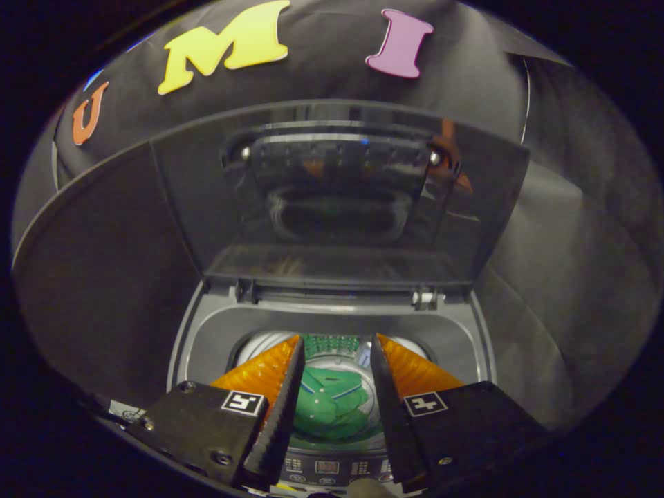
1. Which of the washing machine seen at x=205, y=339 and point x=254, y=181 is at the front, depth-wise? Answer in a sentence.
When the washing machine seen at x=205, y=339 and point x=254, y=181 are compared by distance to the camera, the closer is point x=254, y=181.
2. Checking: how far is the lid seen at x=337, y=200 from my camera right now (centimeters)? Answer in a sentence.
The lid seen at x=337, y=200 has a depth from the camera of 19.6 cm.
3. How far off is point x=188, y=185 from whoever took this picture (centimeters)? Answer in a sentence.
Seen from the camera, point x=188, y=185 lies at a depth of 18.5 cm.
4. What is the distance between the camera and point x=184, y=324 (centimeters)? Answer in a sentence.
Point x=184, y=324 appears at a camera distance of 22.7 cm.
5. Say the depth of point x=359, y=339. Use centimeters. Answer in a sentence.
The scene depth at point x=359, y=339 is 29.7 cm.
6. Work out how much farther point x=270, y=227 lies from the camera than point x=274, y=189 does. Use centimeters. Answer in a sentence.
From the camera, point x=270, y=227 is more distant than point x=274, y=189 by 3.3 cm.
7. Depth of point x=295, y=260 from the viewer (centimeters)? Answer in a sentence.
From the viewpoint of this photo, point x=295, y=260 is 25.1 cm away.
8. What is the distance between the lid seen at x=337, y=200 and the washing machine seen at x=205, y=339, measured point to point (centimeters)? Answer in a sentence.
The vector from the lid seen at x=337, y=200 to the washing machine seen at x=205, y=339 has a length of 25.7 cm.
